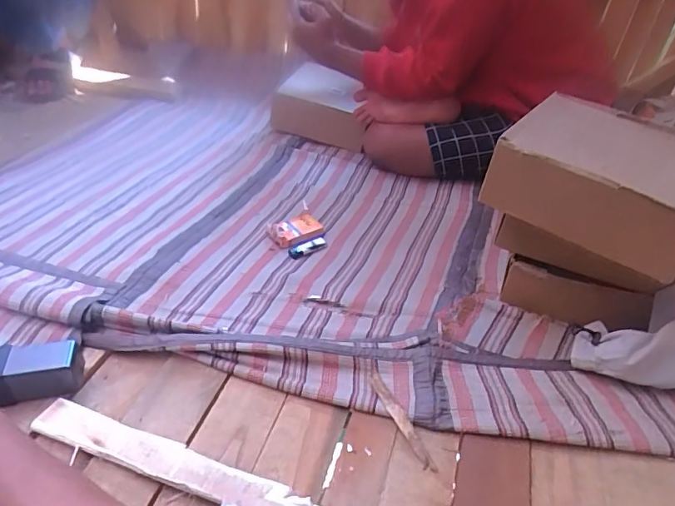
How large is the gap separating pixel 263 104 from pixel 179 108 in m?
0.218

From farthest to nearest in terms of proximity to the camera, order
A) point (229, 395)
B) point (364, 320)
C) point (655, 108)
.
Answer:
point (655, 108), point (364, 320), point (229, 395)

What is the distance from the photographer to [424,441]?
2.007ft

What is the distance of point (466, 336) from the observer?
0.747 metres

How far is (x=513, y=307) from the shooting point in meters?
0.803

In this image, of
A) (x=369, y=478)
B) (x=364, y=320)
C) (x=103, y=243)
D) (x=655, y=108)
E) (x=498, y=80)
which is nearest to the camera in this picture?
(x=369, y=478)

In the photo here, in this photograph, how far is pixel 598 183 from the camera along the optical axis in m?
0.574

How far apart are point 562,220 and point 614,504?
345 millimetres

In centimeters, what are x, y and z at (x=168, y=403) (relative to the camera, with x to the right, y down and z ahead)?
(-22.3, 19.8, 63.9)

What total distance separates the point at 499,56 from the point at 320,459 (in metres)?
0.900

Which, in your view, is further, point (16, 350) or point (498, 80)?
point (498, 80)

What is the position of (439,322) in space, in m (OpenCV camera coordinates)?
(0.158, 0.109, 0.756)

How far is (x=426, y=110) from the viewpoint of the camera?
3.708 ft

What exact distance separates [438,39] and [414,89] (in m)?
0.133

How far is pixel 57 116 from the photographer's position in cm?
132.5

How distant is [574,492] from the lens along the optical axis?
0.577 m

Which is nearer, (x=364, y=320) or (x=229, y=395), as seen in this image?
(x=229, y=395)

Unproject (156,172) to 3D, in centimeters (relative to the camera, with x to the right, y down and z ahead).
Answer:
(-40.2, -17.8, 107.4)

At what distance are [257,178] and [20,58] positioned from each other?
81.5cm

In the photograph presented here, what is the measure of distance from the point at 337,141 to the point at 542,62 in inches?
20.12

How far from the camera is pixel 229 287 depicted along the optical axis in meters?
0.813

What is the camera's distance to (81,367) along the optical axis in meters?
0.675

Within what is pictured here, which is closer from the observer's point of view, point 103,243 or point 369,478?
point 369,478
